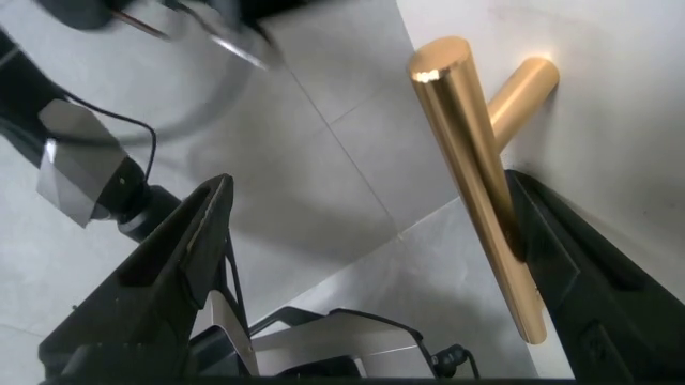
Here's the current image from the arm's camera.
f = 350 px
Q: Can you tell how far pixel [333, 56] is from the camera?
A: 57.0 centimetres
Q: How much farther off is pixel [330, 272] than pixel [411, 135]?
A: 24.0 centimetres
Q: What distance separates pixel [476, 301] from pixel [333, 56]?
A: 53.5 centimetres
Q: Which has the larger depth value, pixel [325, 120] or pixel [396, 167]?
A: Pixel [396, 167]
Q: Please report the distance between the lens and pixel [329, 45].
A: 55.7 centimetres
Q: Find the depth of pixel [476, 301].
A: 69.8 centimetres
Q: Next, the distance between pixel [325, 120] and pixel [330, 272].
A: 46.3 centimetres
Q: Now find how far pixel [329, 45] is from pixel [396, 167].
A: 30.7 centimetres
